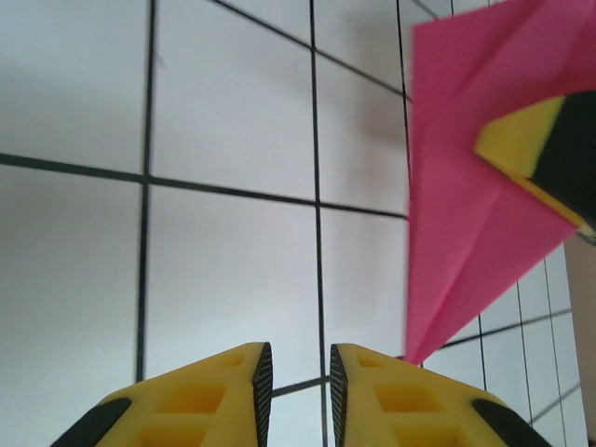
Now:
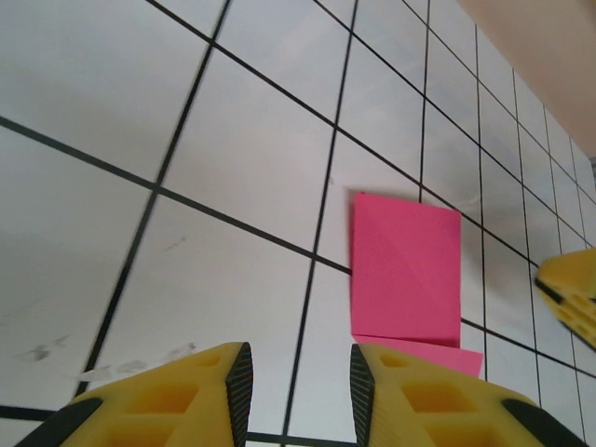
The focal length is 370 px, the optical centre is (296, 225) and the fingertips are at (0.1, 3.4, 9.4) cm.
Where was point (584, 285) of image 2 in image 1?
[518, 159]
